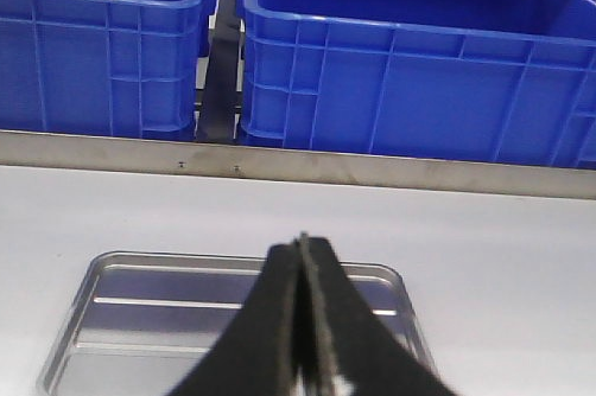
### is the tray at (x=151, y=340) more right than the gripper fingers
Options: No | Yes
No

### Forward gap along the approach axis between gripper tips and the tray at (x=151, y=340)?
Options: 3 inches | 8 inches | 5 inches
8 inches

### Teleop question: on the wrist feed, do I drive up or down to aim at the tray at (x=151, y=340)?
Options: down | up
down

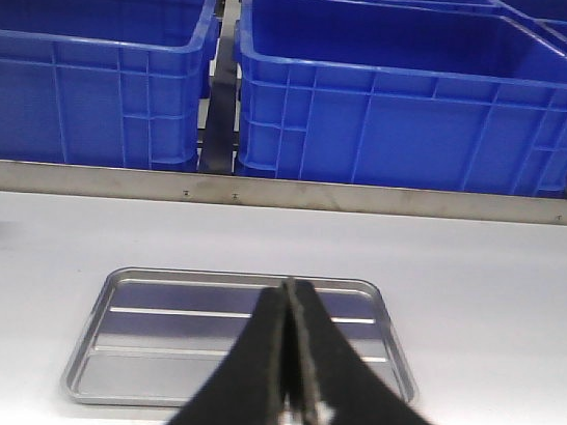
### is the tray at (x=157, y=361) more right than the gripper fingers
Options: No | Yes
No

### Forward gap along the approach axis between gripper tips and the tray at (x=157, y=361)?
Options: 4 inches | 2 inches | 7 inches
7 inches

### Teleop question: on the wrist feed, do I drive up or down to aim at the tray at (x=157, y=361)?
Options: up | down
down

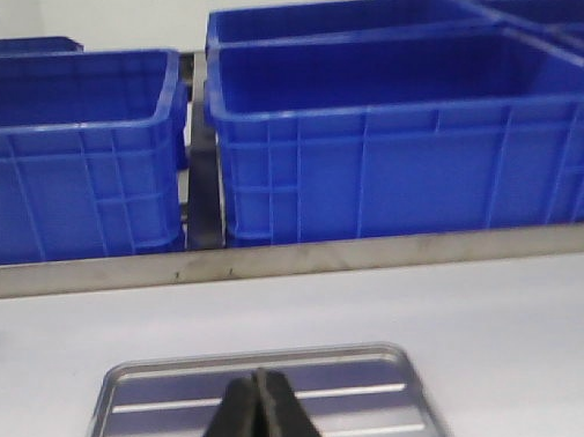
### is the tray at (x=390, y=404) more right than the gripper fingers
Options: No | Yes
Yes

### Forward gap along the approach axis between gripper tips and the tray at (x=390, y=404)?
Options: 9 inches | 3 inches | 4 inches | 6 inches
9 inches

